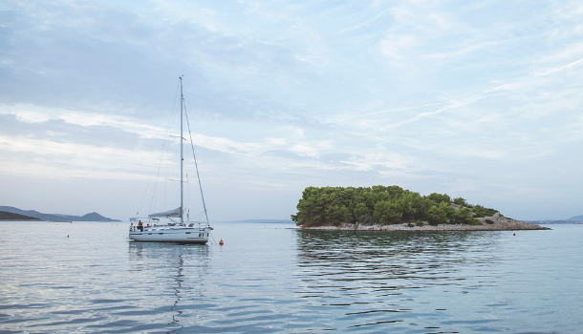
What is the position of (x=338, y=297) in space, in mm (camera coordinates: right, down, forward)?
(2313, 6379, 21891)

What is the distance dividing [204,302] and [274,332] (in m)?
6.68

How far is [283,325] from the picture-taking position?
15977 mm

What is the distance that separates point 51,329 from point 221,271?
710 inches

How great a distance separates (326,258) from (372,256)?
511cm

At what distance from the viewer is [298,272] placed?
3231cm

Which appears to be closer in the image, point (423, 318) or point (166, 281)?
point (423, 318)

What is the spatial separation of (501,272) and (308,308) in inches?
784

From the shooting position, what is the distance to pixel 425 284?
26062 millimetres

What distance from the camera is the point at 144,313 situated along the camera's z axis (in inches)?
711

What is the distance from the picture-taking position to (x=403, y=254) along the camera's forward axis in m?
48.7

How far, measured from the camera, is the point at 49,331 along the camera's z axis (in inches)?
596

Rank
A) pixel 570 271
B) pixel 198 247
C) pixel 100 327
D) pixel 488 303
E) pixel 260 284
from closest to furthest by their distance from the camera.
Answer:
pixel 100 327, pixel 488 303, pixel 260 284, pixel 570 271, pixel 198 247

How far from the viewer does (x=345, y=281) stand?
27.7 meters

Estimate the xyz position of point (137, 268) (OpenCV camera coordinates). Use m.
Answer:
(-12.12, 7.99, 35.16)

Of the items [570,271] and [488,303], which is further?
[570,271]

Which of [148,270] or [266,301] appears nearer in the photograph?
[266,301]

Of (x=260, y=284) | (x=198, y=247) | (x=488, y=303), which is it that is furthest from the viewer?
(x=198, y=247)

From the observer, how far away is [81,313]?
59.5 ft

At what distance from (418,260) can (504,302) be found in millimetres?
21191

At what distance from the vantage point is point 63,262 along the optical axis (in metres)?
39.5

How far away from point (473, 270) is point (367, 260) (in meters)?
10.6

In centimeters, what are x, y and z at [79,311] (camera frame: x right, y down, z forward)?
(-875, 599, 1852)
